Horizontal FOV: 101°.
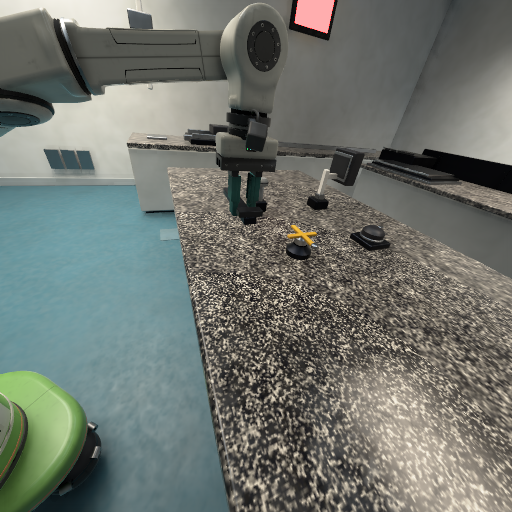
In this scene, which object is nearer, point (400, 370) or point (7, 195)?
point (400, 370)

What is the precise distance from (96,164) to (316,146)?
3.348m

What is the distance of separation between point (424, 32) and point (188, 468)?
261.51 inches

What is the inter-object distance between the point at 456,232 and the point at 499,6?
419.9 cm

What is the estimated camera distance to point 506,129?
10.774ft

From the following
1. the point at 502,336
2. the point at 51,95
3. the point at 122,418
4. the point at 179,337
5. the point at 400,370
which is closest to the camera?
the point at 51,95

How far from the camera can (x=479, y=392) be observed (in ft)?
1.572

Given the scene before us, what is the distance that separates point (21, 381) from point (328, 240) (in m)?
1.415

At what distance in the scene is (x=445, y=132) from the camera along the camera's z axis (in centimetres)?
398.7

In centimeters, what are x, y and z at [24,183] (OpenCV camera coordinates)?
(-328.7, -102.9, 299.3)

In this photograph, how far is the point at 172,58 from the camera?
0.290m

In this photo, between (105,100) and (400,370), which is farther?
(105,100)

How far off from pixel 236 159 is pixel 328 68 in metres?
4.627

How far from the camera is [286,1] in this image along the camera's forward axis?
2931 millimetres

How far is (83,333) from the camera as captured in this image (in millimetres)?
1308

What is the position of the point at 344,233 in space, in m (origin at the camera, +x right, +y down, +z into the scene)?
(0.454, -0.115, 1.082)

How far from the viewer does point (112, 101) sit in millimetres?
2868

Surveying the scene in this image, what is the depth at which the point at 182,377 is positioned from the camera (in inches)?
45.77

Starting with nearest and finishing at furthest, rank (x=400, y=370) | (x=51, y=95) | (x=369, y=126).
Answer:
(x=51, y=95)
(x=400, y=370)
(x=369, y=126)

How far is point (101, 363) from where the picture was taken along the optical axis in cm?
117.6

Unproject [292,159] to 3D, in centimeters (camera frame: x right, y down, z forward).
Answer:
(51.3, -135.6, 296.1)

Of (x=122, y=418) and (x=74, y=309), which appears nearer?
(x=122, y=418)

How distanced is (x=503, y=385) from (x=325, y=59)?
15.397 feet
